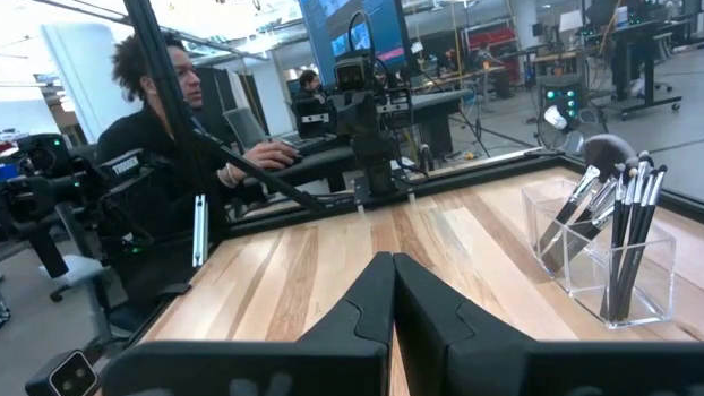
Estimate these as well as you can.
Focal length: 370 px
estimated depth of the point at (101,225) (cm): 77
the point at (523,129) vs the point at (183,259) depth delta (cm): 316
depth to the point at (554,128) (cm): 322
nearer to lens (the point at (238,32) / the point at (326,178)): point at (326,178)
